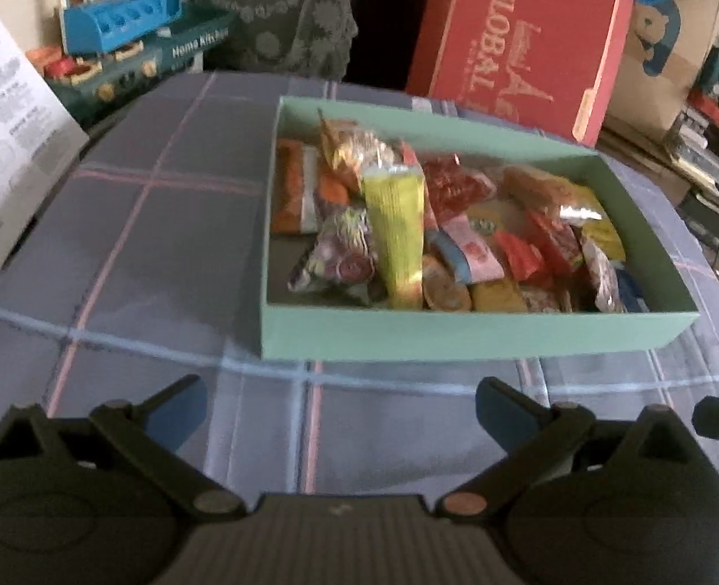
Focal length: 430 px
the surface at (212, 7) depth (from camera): 81.6 cm
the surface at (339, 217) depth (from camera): 27.9 cm
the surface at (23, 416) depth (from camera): 6.7 cm
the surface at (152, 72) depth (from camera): 62.1 cm
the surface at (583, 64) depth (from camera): 54.4 cm
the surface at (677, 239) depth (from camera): 47.0 cm
